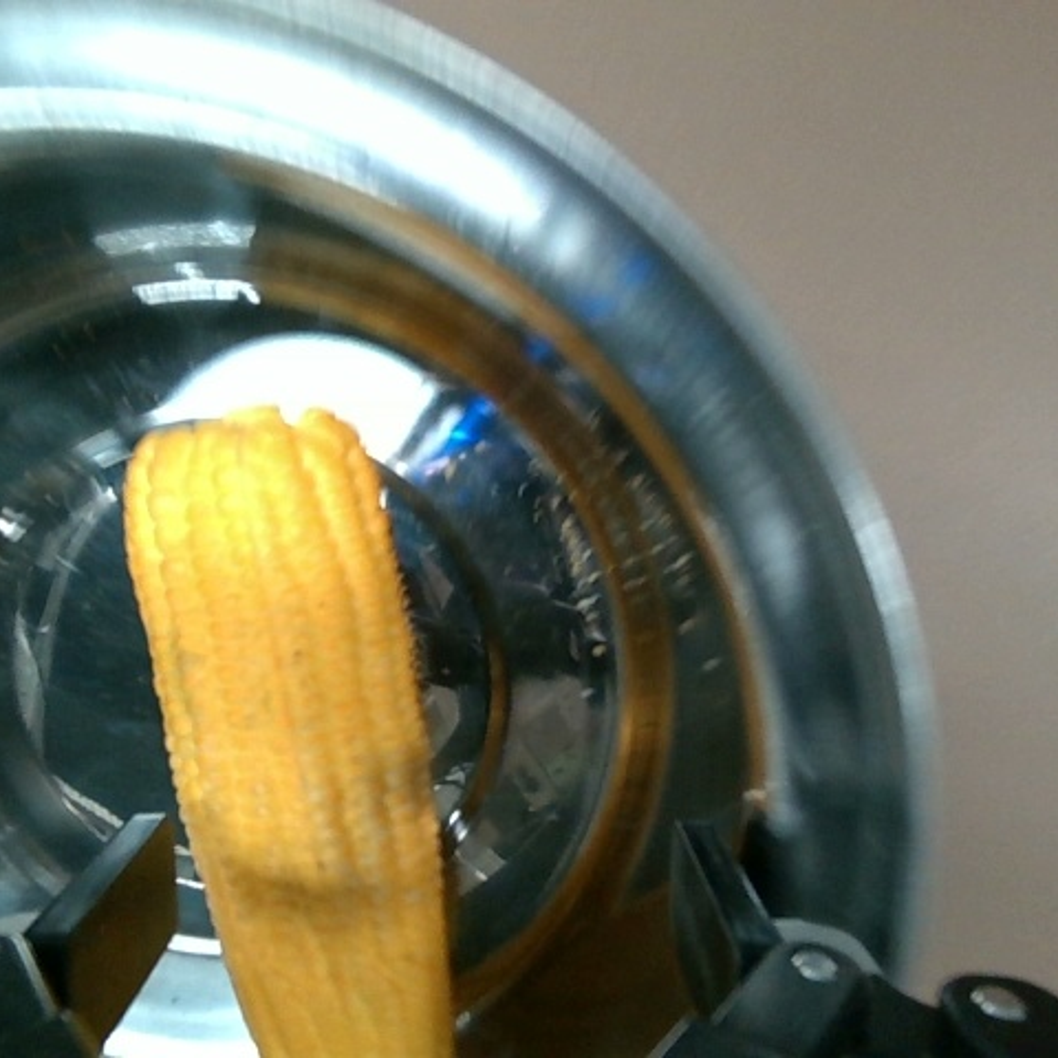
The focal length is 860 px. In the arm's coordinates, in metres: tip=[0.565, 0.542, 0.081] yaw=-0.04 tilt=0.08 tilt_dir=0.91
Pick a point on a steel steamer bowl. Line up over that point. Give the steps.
Steel steamer bowl: pixel (95, 221)
Spot straight below the gripper: (434, 842)
Offset right in the image: about -0.061 m
Offset up in the image: about 0.119 m
Image right, in the arm's axes = (cos(yaw), sin(yaw)) = (cos(-0.04), sin(-0.04)) = (0.999, -0.040)
Image up, in the arm's axes = (-sin(yaw), cos(yaw)) = (0.040, 0.999)
Move = offset right * image right + offset up * image up = -0.061 * (0.999, -0.040) + 0.119 * (0.040, 0.999) = (-0.056, 0.121) m
Goal = tip + move = (0.565, 0.542) + (-0.056, 0.121) = (0.509, 0.663) m
Length of the move = sqrt((-0.056)^2 + 0.121^2) = 0.133 m
Lined up to begin with (within 0.02 m)? 0.133 >= 0.02, so no
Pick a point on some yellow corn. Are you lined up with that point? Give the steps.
Yellow corn: pixel (261, 560)
Spot straight below the gripper: (434, 842)
Offset right in the image: about -0.029 m
Offset up in the image: about 0.056 m
Image right, in the arm's axes = (cos(yaw), sin(yaw)) = (cos(-0.04), sin(-0.04)) = (0.999, -0.040)
Image up, in the arm's axes = (-sin(yaw), cos(yaw)) = (0.040, 0.999)
Move = offset right * image right + offset up * image up = -0.029 * (0.999, -0.040) + 0.056 * (0.040, 0.999) = (-0.027, 0.057) m
Goal = tip + move = (0.565, 0.542) + (-0.027, 0.057) = (0.538, 0.599) m
Length of the move = sqrt((-0.027)^2 + 0.057^2) = 0.063 m
Lined up (within 0.02 m)? 0.063 >= 0.02, so no
